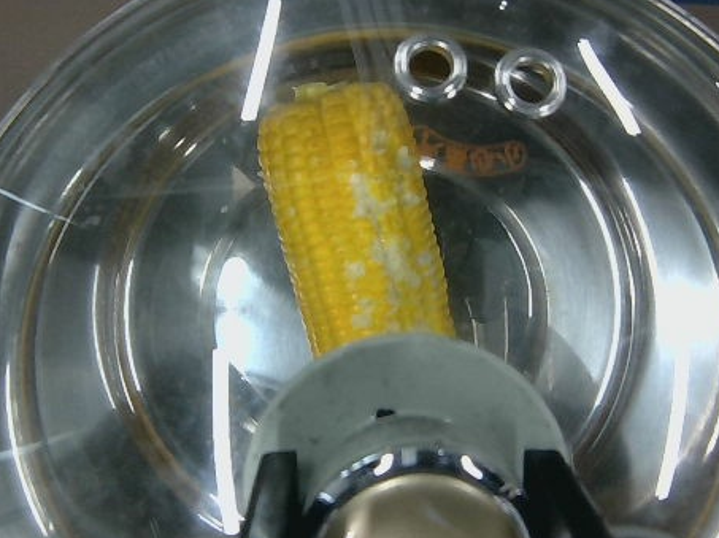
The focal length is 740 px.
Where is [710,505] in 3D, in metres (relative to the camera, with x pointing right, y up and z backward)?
(0.105, -0.071, -0.225)

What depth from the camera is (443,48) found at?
0.663ft

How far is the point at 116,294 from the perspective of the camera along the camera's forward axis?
0.879 feet

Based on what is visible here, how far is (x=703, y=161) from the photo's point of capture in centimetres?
19.7

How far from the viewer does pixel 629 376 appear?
0.897 feet

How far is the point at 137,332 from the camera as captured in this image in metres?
0.278

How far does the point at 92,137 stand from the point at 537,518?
141 millimetres

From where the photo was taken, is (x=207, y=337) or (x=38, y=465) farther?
(x=207, y=337)

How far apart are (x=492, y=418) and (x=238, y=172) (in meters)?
0.148

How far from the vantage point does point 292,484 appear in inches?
5.75

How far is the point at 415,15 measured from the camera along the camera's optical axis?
19.3cm

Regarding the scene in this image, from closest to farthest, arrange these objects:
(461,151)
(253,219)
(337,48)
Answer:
(337,48)
(461,151)
(253,219)

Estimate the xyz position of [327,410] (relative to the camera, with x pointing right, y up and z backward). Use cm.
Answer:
(-0.7, -2.9, -15.5)

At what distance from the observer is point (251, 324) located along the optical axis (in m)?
0.294

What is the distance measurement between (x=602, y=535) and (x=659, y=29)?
0.125 m

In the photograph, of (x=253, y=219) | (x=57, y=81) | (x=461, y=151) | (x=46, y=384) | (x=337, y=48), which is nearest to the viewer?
(x=57, y=81)

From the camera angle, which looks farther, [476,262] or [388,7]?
[476,262]

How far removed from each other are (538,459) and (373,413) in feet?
0.113

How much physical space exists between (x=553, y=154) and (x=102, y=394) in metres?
0.179

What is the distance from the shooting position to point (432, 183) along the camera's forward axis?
0.278m

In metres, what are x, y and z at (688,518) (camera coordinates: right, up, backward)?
(0.101, -0.077, -0.232)

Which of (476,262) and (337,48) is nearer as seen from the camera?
(337,48)

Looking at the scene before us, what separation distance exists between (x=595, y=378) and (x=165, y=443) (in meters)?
0.166
